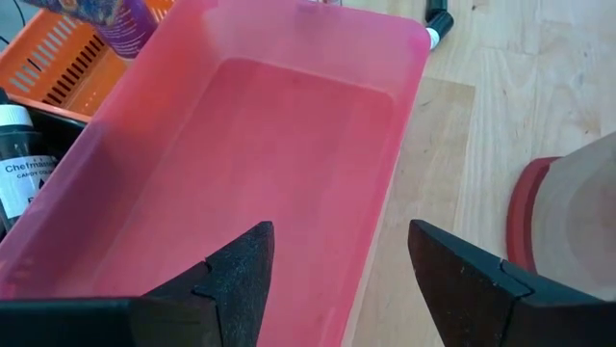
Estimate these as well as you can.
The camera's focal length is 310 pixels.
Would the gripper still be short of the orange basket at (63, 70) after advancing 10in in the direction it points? Nope.
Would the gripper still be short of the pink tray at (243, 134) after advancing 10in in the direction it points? Nope.
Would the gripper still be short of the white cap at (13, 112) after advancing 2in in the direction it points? Yep.
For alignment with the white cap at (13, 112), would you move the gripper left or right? Left.
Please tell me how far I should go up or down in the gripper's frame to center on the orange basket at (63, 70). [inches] Up 2.0in.
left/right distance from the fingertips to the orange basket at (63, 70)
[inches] Left 8.9in.
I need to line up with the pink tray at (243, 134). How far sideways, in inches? Left 2.6in.
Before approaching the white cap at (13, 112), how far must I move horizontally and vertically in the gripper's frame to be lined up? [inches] Left 8.1in and up 1.0in.
